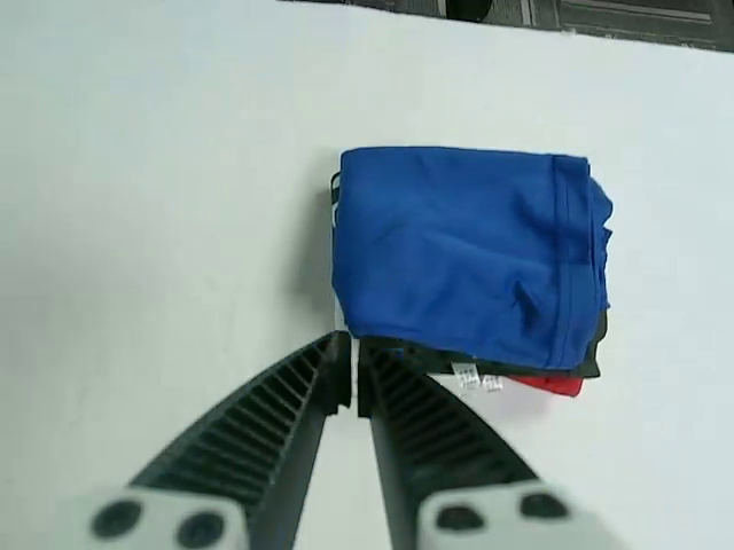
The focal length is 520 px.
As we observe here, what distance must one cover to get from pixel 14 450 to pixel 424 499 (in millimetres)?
321

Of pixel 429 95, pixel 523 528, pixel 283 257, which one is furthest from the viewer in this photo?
pixel 429 95

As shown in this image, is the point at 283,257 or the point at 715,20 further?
the point at 715,20

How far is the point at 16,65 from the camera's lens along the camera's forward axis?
0.377m

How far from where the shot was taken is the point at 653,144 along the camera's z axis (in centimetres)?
44.0

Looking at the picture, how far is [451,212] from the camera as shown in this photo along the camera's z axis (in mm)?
315

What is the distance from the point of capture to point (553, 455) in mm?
349

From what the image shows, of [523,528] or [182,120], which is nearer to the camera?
[523,528]

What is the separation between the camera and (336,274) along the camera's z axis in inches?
11.66

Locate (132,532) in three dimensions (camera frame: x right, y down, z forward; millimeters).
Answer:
(-33, 35, 70)

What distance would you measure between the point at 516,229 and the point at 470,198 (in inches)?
1.35

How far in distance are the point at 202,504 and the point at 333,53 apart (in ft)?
1.335

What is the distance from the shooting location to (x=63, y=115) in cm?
37.1

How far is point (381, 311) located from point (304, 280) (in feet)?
0.318

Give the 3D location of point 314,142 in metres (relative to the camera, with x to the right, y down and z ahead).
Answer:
(-0.049, -0.101, 0.394)

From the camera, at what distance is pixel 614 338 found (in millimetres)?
382

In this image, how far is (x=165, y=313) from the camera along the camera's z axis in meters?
0.339

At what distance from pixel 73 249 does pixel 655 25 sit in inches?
65.78

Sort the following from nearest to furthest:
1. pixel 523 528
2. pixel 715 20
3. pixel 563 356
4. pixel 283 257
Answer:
pixel 523 528 → pixel 563 356 → pixel 283 257 → pixel 715 20

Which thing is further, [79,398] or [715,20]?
[715,20]

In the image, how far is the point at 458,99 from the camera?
42.6cm

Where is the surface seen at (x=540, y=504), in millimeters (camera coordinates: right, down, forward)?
(24, 34, 77)

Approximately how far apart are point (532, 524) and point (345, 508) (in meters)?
0.274
